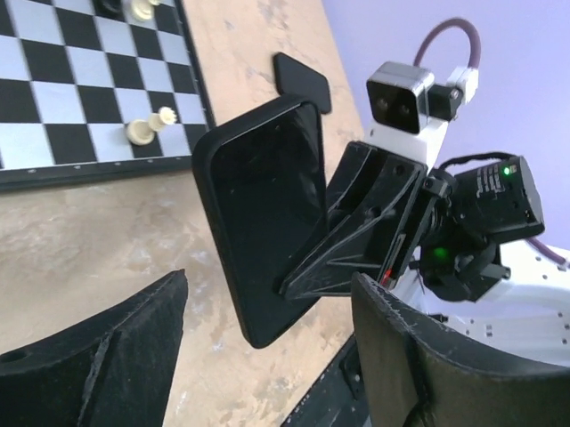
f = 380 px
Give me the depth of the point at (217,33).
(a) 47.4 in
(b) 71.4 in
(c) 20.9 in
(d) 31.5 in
(c)
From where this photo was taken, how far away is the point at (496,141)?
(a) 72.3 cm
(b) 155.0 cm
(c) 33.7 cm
(a)
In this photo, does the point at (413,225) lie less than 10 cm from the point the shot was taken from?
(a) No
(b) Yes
(a)
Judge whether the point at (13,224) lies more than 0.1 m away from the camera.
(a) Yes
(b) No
(a)
